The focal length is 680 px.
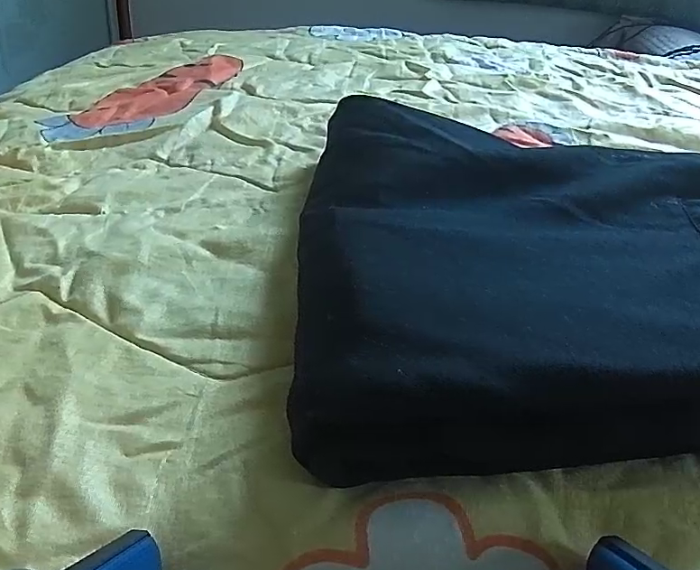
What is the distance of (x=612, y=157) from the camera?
0.31m

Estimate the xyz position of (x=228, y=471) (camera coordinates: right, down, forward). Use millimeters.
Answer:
(-32, 48, 171)

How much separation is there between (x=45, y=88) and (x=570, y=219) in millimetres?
474

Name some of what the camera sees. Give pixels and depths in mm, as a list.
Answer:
- wide bed [13,285]: 255 mm

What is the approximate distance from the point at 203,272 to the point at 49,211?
118mm

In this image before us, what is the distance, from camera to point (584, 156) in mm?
303

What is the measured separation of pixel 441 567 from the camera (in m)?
0.14

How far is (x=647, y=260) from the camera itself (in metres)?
0.22

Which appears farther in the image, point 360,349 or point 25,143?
point 25,143

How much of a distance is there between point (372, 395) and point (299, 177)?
0.21m

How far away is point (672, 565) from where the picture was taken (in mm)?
142

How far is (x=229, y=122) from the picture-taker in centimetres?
41.4

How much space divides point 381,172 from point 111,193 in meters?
0.14

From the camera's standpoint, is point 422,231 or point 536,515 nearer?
point 536,515

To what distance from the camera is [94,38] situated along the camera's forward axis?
141.4 cm

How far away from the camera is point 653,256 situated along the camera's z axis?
222 mm

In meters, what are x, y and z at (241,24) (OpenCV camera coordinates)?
(-0.265, -0.637, 1.542)

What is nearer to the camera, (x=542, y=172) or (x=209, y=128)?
(x=542, y=172)
